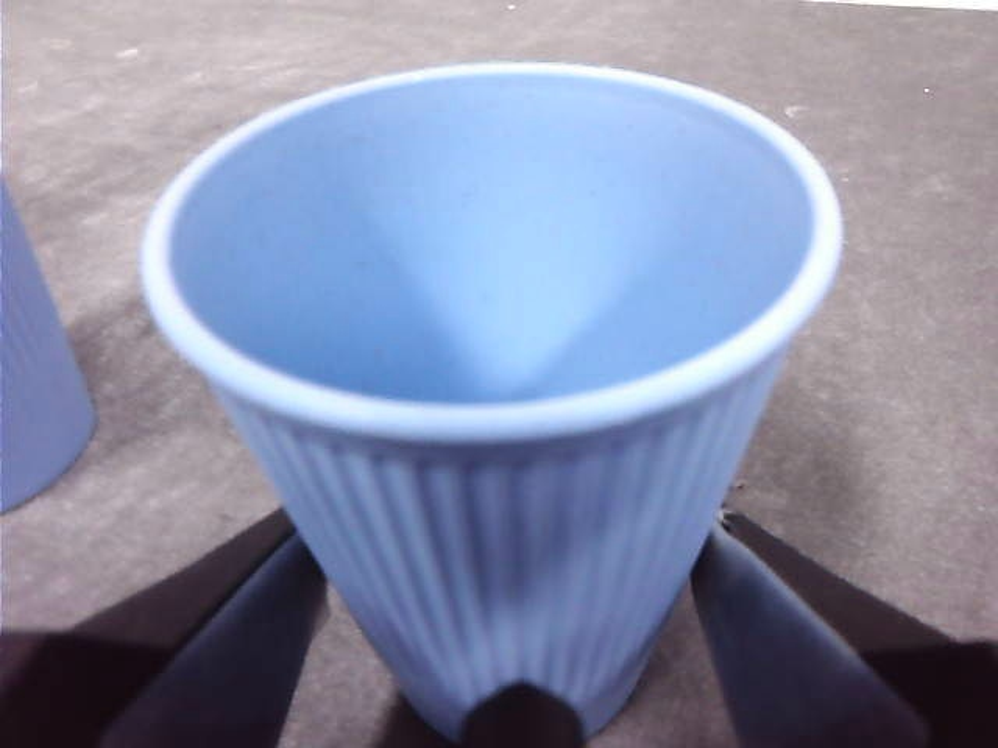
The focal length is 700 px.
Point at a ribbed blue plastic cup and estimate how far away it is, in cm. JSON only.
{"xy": [501, 435], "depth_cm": 6.0}
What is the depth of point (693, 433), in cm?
6.8
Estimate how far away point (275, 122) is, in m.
0.102
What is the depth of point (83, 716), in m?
0.067
